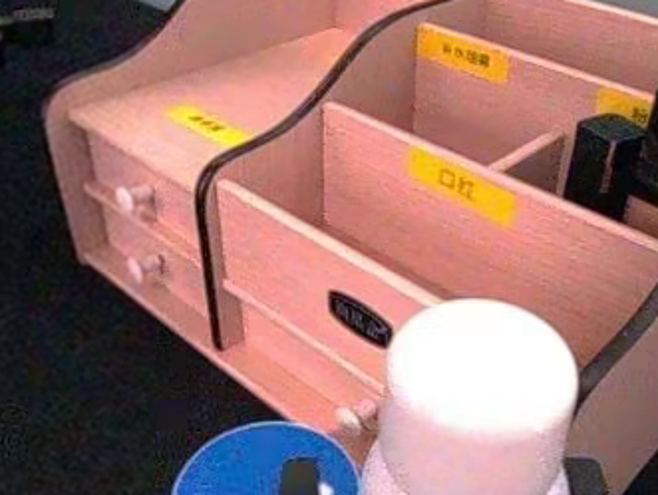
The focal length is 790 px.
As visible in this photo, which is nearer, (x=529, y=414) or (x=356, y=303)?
(x=529, y=414)

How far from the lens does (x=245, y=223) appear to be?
0.300 meters

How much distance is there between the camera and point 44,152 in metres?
0.517

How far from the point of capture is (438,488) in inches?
5.44

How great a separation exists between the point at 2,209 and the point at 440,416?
0.390 metres

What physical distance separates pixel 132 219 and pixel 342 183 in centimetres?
9.8

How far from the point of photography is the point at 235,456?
0.784 feet

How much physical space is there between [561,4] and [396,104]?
8.8cm

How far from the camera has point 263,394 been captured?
1.080 feet

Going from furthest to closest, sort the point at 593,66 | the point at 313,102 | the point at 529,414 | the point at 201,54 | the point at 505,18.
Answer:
the point at 201,54
the point at 505,18
the point at 593,66
the point at 313,102
the point at 529,414

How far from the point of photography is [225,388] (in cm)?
33.9

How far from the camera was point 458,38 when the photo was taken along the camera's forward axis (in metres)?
0.336

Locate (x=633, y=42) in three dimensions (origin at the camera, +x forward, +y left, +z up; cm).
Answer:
(33.0, -13.3, 9.0)

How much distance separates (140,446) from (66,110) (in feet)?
0.520

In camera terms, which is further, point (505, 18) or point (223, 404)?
point (505, 18)

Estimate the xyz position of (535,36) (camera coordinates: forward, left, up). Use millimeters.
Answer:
(366, -99, 101)

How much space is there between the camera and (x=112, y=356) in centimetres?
35.8

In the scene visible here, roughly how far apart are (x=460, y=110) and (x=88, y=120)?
16.8 cm

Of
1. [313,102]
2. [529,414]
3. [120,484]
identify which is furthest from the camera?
[313,102]

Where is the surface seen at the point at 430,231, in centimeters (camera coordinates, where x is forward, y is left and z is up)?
(30.8, -4.0, 0.6)

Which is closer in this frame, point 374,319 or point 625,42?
point 374,319

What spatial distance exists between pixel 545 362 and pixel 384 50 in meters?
0.231

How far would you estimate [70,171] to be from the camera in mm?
384
